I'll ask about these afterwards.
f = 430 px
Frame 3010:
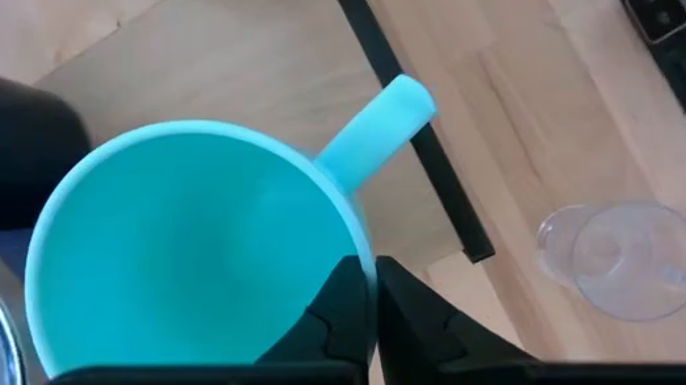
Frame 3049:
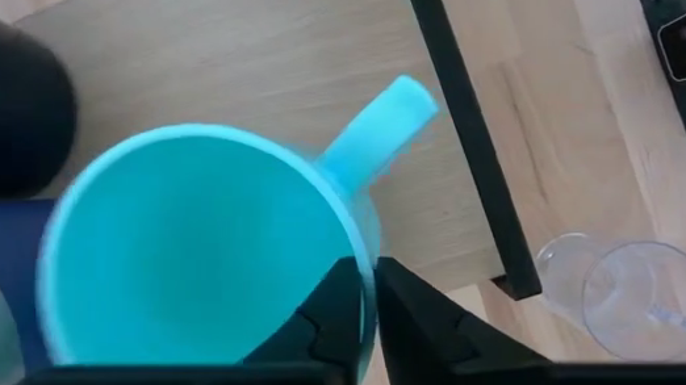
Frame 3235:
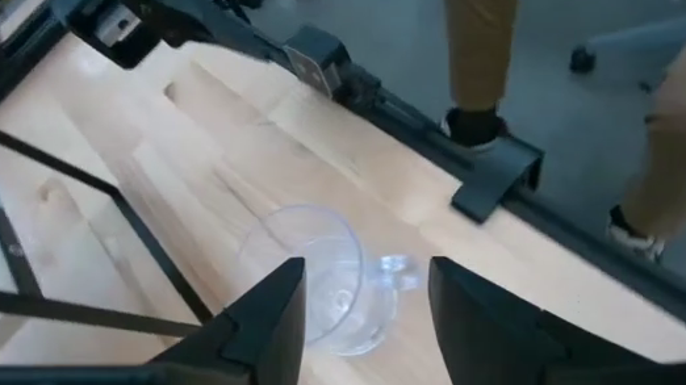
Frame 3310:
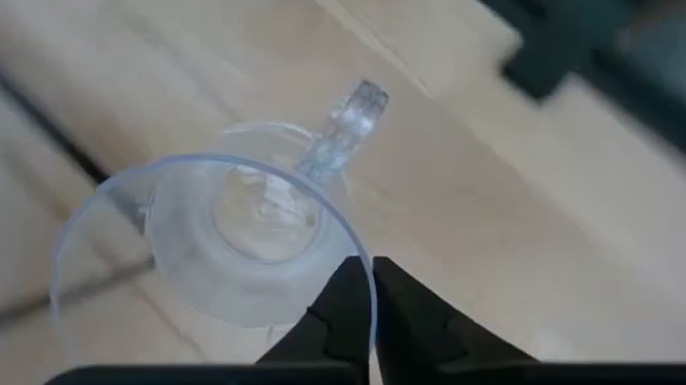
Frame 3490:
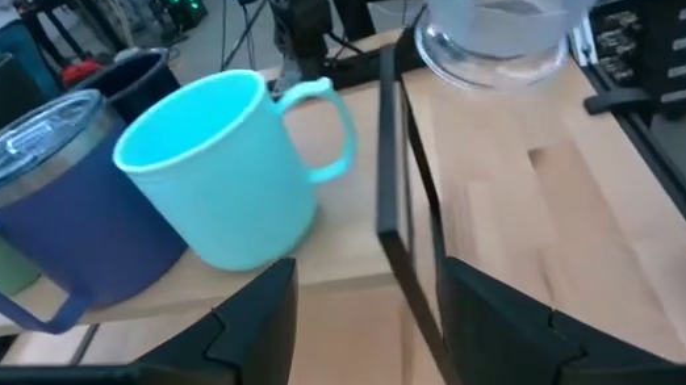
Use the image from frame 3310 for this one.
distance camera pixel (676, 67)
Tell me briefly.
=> 177 mm, roughly.
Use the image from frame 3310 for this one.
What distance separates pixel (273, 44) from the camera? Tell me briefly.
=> About 212 mm from the camera.
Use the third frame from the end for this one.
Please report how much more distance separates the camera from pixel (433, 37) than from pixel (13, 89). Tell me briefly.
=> 746 mm farther.
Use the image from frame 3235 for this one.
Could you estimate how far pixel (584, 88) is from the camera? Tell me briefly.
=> Looks like 1089 mm.
